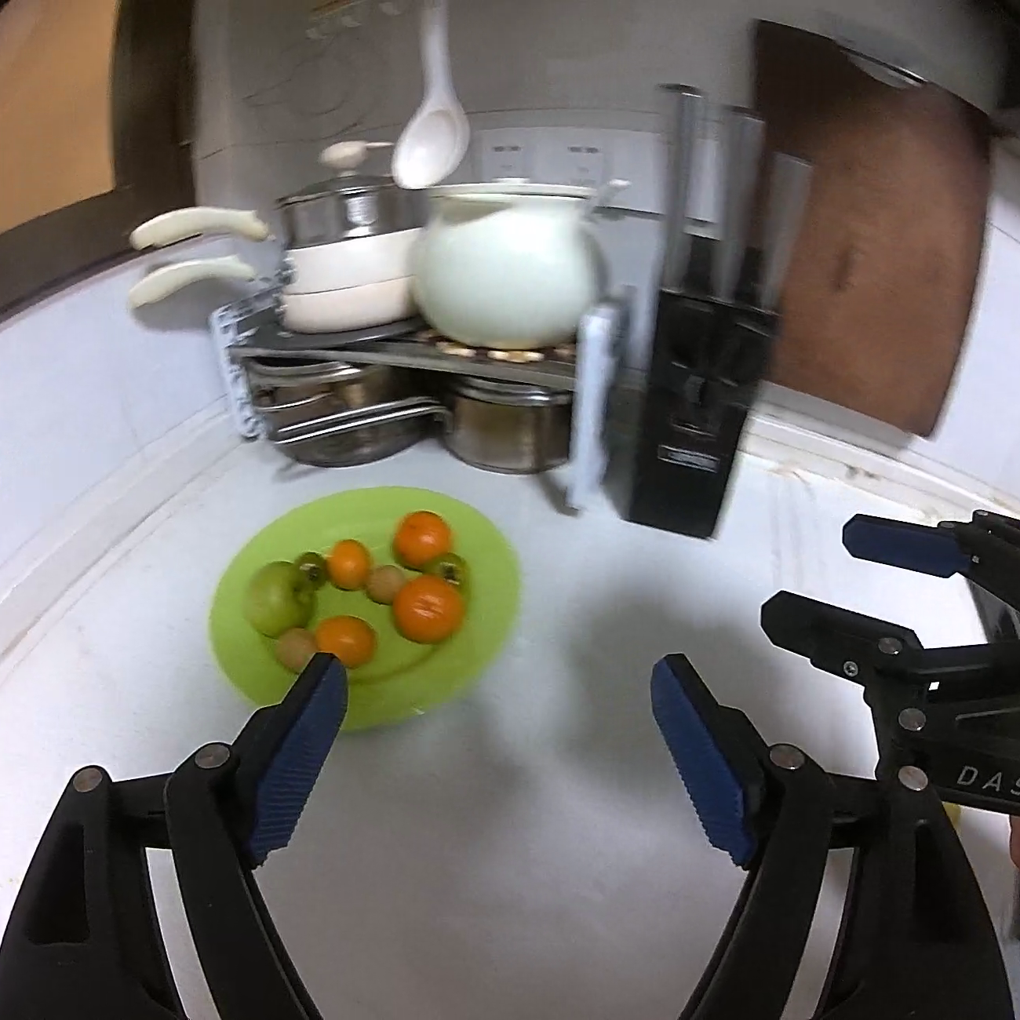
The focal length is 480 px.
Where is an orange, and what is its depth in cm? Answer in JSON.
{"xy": [428, 610], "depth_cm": 28.3}
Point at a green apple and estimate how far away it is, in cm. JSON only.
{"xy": [279, 600], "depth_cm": 27.6}
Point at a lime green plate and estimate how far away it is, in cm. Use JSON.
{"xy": [406, 678], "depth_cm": 27.2}
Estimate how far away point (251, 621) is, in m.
0.279
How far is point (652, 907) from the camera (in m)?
0.174
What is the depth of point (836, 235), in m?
0.300
